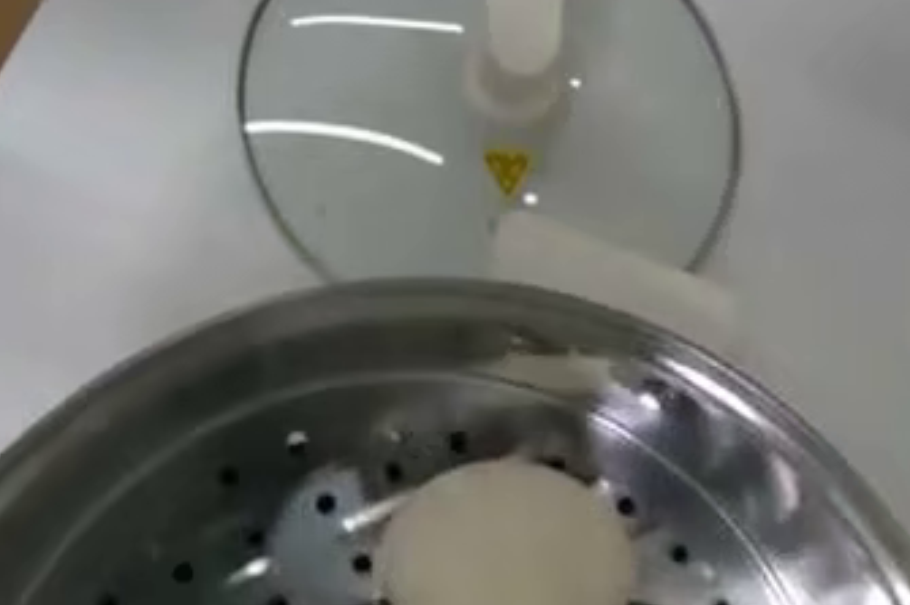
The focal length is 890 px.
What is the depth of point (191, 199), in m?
0.468
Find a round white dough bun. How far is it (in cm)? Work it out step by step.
Location: (506, 571)
Opposite edges: (384, 586), (634, 581)
Apparent span = √((634 − 384)² + (586 − 581)²) = 250 px
Physical span ≈ 6.6 cm
Distance = focal length × physical span / apparent span = 890 × 6.6 / 250 = 23.5 cm
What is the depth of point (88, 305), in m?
0.447
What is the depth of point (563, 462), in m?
0.306
